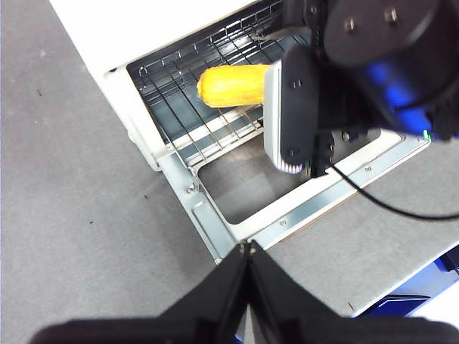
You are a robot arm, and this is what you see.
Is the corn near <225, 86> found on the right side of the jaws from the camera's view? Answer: Nope.
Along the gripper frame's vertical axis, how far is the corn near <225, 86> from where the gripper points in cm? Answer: Up by 3.8 cm.
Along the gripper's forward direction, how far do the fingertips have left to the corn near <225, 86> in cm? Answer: Roughly 27.2 cm.
